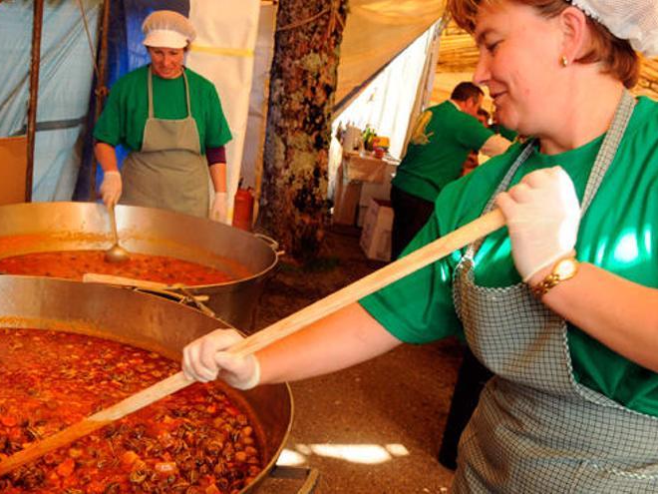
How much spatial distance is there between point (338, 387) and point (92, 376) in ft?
9.04

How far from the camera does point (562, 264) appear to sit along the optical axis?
112cm

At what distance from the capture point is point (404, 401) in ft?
15.0

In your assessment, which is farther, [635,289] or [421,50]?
[421,50]

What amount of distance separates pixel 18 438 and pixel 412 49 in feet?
29.0

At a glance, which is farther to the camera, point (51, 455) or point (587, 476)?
point (51, 455)

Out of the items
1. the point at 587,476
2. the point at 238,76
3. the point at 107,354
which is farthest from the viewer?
the point at 238,76

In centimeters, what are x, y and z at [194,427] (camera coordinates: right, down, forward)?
(-38, 52, 182)

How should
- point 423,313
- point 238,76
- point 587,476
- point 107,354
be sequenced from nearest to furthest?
point 587,476, point 423,313, point 107,354, point 238,76

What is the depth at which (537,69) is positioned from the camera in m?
1.32

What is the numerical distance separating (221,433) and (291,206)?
16.5ft

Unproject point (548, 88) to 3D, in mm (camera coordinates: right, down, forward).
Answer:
(448, -324, 1330)

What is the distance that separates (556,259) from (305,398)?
337cm

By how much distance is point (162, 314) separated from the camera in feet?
6.92

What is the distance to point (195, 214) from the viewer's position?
4.11 metres

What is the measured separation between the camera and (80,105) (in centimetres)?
459

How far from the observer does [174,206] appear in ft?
12.9

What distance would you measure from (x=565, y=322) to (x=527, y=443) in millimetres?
325

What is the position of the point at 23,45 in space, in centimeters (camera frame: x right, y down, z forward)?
(-183, -120, 376)

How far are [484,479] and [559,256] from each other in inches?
27.0

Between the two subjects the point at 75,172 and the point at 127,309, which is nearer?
the point at 127,309

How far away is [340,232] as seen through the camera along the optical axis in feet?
30.2

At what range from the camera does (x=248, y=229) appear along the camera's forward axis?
7.01 m
